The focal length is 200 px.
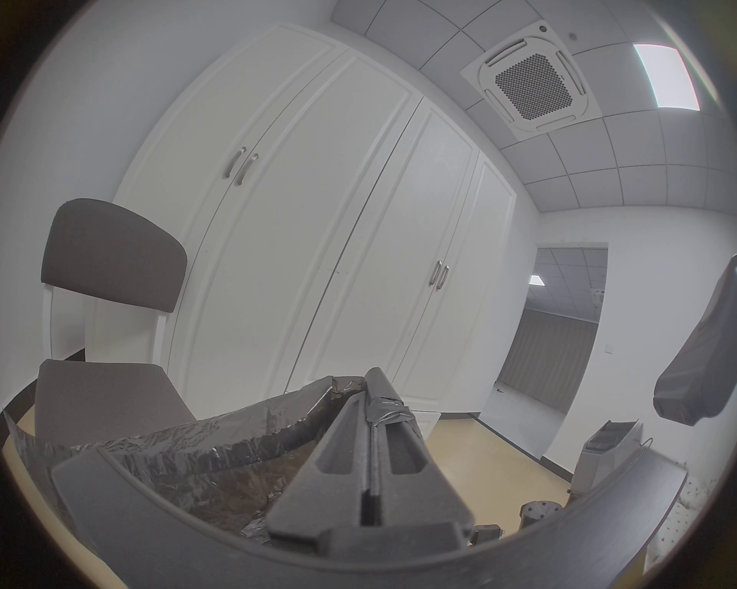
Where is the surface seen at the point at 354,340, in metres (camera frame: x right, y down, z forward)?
(-0.049, 0.155, 0.685)

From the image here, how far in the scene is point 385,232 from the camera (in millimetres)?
670

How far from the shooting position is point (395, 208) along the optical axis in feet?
2.204

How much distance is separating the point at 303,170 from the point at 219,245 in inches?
13.21

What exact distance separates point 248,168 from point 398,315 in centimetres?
69.9

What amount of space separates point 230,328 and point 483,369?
2.356 meters

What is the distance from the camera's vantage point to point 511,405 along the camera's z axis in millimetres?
3407

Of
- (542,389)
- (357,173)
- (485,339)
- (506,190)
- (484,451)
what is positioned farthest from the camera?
(542,389)

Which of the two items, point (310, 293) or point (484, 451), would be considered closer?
point (310, 293)

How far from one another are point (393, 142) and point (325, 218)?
1.330 feet

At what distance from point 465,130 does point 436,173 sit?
1435 mm

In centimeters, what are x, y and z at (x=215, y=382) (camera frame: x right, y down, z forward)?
(-49.3, 27.9, 51.4)

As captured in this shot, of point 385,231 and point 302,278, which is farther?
point 385,231

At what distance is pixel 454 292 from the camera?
84.2 centimetres

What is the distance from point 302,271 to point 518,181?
274.0 centimetres

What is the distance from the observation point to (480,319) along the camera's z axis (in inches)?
36.77

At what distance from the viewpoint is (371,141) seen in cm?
59.9

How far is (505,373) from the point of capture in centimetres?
538.8

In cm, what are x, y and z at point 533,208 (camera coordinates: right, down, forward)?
(221.3, -117.5, 204.8)

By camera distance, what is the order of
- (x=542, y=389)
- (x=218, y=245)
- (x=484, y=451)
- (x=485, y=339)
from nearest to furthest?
(x=218, y=245) < (x=484, y=451) < (x=485, y=339) < (x=542, y=389)

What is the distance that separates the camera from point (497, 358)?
2.079m

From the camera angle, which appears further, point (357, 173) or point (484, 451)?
point (484, 451)

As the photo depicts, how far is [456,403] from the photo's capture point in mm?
1859
